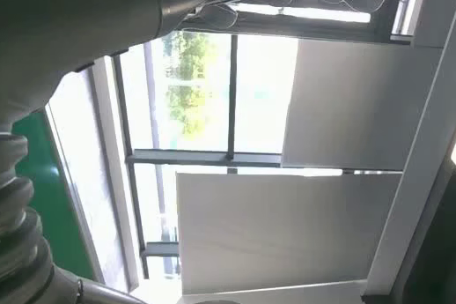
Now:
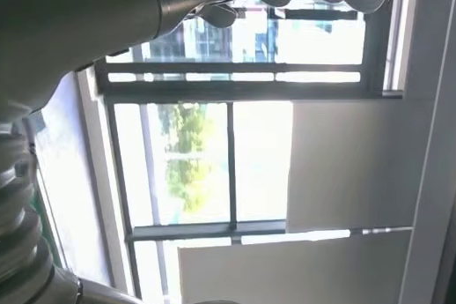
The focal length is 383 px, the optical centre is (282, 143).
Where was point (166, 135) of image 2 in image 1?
[168, 57]
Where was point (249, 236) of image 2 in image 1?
[245, 167]
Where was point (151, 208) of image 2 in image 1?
[151, 131]
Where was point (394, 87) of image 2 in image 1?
[404, 31]
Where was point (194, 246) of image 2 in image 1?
[192, 172]
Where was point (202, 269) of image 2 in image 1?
[199, 195]
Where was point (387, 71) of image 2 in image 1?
[399, 13]
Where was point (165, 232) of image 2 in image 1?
[164, 156]
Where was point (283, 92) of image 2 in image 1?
[290, 27]
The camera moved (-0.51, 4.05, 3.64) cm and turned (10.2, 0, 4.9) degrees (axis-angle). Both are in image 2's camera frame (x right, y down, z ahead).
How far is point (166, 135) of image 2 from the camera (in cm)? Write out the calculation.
In image 1: (168, 57)
Lens distortion: small
Corrected for the turn = (168, 57) rotated by (-10.2, 0, -4.9) degrees = (167, 136)
Shift in x = 167 - 166 = 1 px, too small to triangulate
Depth by eye ≈ 329.6 cm
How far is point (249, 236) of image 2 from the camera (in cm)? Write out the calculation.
In image 1: (245, 167)
Lens distortion: small
Corrected for the turn = (245, 167) rotated by (-10.2, 0, -4.9) degrees = (249, 240)
Shift in y = 240 - 236 = 4 px, too small to triangulate
Depth by eye ≈ 368.5 cm
